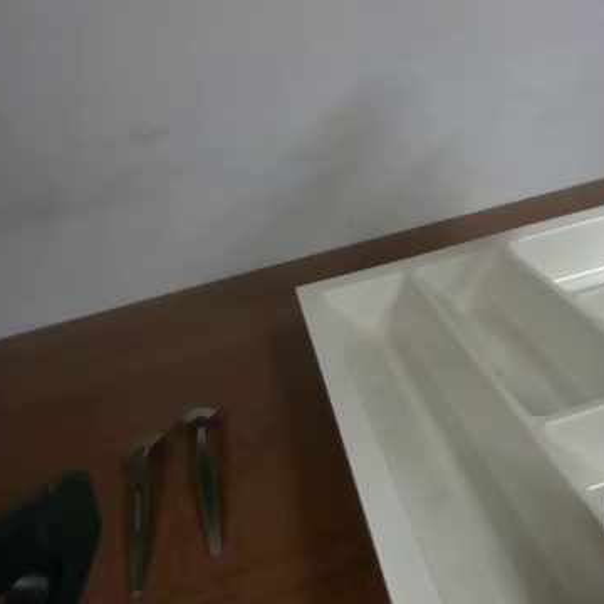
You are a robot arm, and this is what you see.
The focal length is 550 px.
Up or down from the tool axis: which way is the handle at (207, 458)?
For pointing at the handle at (207, 458), the required vertical shift in the gripper's own frame is down.
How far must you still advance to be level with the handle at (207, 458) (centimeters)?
The forward distance from the fingertips along the gripper's pointing direction to the handle at (207, 458) is 21.0 centimetres.
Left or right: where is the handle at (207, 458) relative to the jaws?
To center on the handle at (207, 458), the arm must translate left.
